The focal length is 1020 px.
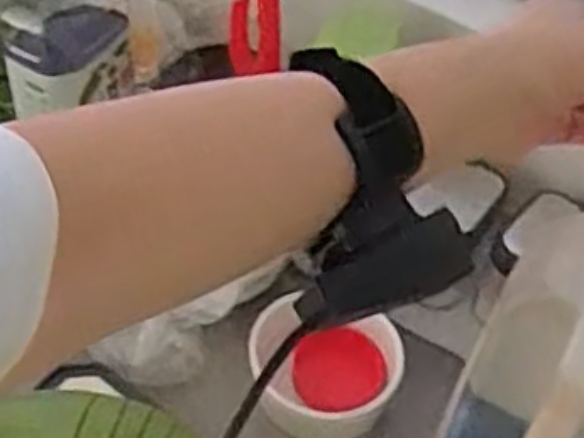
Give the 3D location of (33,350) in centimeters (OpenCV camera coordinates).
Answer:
(-8.8, 4.5, 34.1)

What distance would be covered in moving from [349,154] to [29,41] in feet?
1.047

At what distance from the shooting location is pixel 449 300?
73.4cm

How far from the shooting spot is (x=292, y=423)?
0.655 meters

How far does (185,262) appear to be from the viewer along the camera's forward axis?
374 millimetres

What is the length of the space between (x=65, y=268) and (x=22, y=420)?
0.921 feet

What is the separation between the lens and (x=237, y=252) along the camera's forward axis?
387mm

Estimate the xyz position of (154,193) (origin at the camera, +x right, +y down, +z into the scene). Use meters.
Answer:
(-0.049, -0.009, 0.357)

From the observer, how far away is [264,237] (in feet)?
1.280

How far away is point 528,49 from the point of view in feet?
1.465

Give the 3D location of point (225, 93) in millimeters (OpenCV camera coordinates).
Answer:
(-25, -46, 373)

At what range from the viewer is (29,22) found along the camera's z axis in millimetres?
636

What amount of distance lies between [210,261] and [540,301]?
0.187 meters

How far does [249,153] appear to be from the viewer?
14.73 inches

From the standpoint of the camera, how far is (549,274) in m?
0.493
